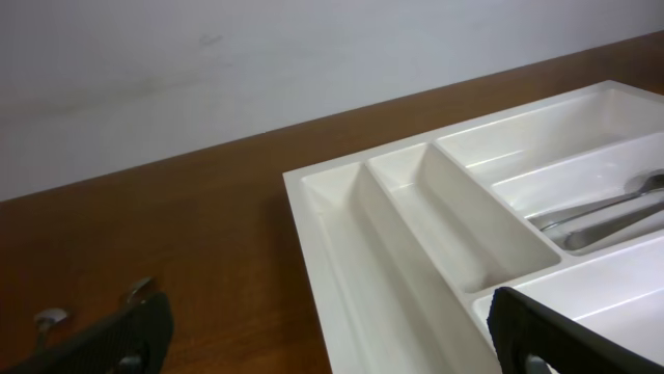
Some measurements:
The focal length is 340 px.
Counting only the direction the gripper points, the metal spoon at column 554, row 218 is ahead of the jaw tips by 20.2 cm.
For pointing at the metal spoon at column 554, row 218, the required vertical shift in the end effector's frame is down.
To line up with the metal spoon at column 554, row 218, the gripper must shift right.
